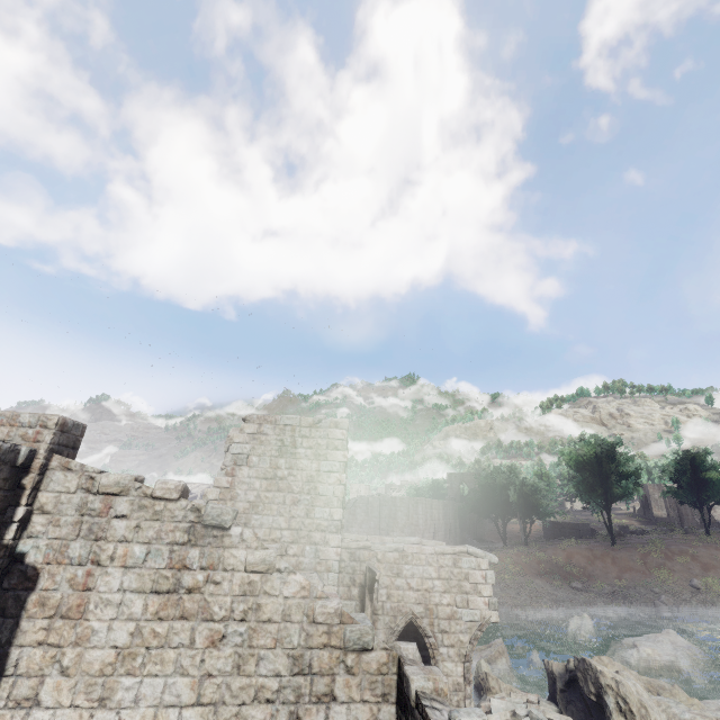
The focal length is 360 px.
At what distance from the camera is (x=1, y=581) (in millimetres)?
7391

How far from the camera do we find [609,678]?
1084cm

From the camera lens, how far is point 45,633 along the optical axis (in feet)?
23.8

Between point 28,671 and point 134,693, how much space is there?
205 cm

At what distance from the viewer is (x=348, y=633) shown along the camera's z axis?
26.8ft

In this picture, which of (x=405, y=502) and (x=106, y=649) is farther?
(x=405, y=502)

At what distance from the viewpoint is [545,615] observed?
30266mm

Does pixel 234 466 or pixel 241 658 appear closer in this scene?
pixel 241 658

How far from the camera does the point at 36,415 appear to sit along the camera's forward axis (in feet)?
27.7

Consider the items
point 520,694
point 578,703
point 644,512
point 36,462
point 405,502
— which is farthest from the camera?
point 644,512

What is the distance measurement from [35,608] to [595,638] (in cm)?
3468

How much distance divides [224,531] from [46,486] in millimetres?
4114

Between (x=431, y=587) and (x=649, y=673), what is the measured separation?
1854cm

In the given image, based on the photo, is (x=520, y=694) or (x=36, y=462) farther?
(x=520, y=694)

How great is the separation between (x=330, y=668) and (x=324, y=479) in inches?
245

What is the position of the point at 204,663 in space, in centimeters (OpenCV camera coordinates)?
(-326, 635, 754)

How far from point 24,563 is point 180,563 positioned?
311cm

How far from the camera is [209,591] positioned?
8.01m

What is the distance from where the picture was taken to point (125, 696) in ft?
23.4

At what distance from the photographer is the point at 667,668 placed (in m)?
20.9

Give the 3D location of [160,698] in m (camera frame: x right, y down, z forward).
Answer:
(-4.00, 6.77, 7.21)

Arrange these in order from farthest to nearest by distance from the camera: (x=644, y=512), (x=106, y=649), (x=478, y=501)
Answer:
(x=644, y=512) > (x=478, y=501) > (x=106, y=649)

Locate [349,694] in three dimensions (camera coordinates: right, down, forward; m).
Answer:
(-0.23, 7.30, 7.85)
